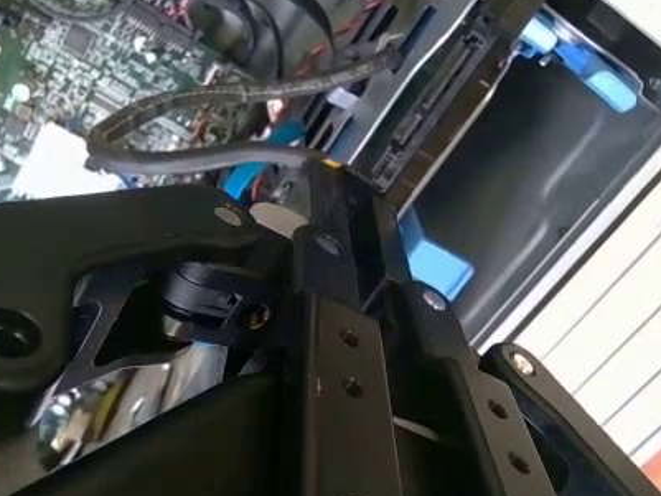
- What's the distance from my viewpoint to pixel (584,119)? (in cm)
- 23.1 centimetres
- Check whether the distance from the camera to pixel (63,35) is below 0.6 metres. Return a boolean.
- True
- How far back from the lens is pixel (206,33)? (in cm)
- 30.8 centimetres
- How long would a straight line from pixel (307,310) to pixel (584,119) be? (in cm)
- 17.3 centimetres
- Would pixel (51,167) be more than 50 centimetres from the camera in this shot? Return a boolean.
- False
